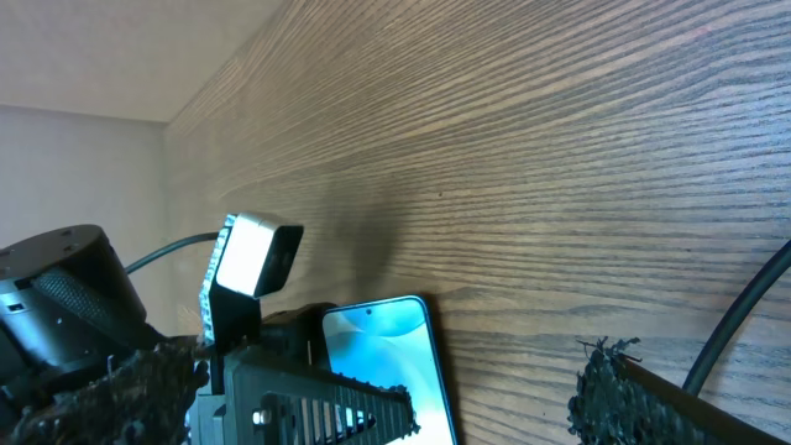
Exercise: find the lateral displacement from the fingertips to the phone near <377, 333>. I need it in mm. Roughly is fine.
left by 10
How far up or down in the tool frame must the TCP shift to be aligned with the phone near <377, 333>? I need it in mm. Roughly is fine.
down by 105
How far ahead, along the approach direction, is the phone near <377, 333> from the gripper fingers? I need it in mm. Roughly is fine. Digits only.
137
